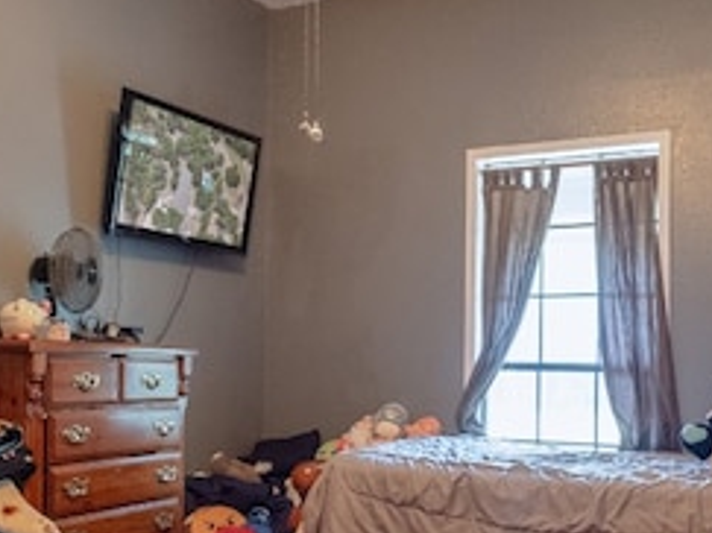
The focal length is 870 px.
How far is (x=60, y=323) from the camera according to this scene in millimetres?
3371

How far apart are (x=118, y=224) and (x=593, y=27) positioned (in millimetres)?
2346

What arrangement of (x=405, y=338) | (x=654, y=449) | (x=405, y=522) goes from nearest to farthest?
1. (x=405, y=522)
2. (x=654, y=449)
3. (x=405, y=338)

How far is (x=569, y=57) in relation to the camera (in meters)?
4.20

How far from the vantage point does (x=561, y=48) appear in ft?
13.9

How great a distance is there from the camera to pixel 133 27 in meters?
4.08

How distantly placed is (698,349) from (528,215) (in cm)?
101

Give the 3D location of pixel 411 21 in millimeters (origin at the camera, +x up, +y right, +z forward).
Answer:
(1226, 294, 4606)

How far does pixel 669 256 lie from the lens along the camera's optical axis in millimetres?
3881

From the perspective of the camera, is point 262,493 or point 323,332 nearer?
point 262,493

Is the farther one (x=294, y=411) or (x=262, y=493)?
(x=294, y=411)

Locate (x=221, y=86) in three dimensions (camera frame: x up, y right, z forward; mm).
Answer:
(899, -683, 4605)

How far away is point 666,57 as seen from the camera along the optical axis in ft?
13.1

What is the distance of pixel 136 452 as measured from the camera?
335 cm

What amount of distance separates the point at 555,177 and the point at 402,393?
1.31 m

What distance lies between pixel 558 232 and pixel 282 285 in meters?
1.51

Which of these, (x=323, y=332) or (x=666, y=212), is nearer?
(x=666, y=212)

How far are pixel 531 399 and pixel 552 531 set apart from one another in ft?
5.59

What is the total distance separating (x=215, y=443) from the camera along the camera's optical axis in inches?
172

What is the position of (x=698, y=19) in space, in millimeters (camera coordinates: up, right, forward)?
(1069, 1517, 3929)

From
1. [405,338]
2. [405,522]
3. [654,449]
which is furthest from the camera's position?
[405,338]

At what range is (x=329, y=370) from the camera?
4618 millimetres

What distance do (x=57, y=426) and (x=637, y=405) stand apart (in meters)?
2.45
